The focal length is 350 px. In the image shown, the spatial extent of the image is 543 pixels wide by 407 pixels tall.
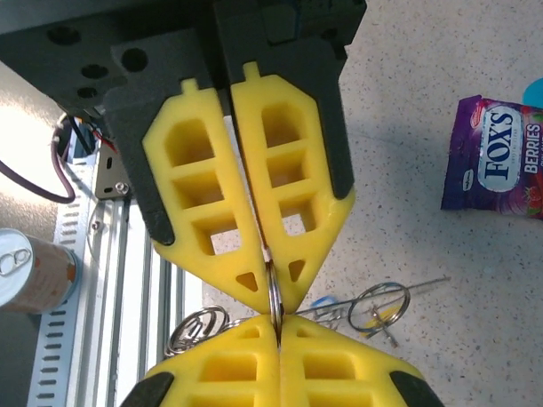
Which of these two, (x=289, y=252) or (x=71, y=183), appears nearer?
(x=289, y=252)

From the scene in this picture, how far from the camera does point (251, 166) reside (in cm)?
8.7

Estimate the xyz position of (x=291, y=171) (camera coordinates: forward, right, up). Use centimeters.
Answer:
(9.5, 0.6, 0.9)

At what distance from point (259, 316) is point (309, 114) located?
5.3 cm

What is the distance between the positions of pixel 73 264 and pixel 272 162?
0.360 metres

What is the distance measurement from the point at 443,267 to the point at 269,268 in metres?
0.297

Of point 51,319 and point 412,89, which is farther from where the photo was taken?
point 412,89

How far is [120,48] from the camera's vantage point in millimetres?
84

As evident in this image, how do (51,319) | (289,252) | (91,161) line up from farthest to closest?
(91,161) > (51,319) > (289,252)

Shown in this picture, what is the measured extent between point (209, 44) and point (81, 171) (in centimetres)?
39.0

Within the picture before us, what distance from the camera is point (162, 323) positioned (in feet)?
1.141

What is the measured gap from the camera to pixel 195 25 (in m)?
0.088

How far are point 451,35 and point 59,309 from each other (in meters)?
0.555

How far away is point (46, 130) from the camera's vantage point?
0.453 metres

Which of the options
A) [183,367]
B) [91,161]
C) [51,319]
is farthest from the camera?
[91,161]

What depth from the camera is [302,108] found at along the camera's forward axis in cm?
8.6

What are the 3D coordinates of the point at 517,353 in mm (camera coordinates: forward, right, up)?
(302, 218, -132)

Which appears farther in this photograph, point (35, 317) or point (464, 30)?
point (464, 30)

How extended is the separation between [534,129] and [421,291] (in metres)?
0.196

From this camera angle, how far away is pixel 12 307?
0.316 metres

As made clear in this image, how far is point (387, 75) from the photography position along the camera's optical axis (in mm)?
418

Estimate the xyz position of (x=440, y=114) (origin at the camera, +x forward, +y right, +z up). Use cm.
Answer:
(39.2, 19.2, 10.2)

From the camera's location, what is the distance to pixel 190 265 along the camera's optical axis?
89 millimetres
